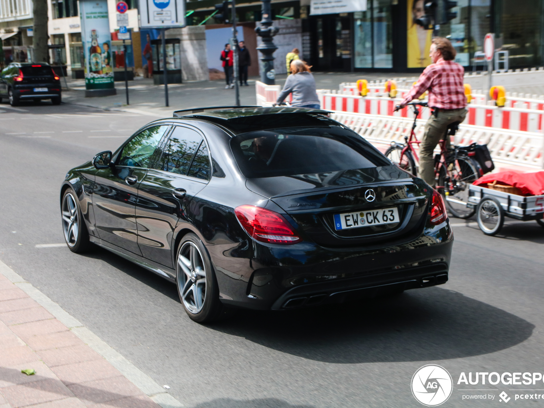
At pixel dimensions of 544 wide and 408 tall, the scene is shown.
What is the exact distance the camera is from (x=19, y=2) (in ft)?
238

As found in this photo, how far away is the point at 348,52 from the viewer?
36.7 m

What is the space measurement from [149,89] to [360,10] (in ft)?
36.9

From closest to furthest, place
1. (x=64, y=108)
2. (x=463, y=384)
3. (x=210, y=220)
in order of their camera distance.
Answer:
(x=463, y=384)
(x=210, y=220)
(x=64, y=108)

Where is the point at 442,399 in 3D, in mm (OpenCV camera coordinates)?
(909, 1043, 3709)

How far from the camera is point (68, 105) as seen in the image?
29.4 meters

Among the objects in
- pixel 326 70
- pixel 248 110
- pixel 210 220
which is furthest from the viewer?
pixel 326 70

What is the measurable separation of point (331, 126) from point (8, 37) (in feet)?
245

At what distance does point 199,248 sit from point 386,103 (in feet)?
33.8

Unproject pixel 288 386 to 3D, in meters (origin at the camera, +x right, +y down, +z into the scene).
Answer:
(0.09, 1.03, 3.90)

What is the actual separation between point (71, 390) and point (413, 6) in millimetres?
31363

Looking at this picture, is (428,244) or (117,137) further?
(117,137)

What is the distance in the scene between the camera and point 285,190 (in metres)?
4.46

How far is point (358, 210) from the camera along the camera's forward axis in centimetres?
446

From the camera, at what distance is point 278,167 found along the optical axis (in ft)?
15.7

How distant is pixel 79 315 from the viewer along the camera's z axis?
5173 mm

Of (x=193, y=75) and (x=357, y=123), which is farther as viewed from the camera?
(x=193, y=75)

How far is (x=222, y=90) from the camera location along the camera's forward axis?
31.2m

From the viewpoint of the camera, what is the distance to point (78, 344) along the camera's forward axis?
4411mm

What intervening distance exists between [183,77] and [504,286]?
35701 mm

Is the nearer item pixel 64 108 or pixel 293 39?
pixel 64 108

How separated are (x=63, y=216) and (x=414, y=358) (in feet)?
14.3

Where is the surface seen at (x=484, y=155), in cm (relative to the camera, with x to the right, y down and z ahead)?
(257, -58, 842)
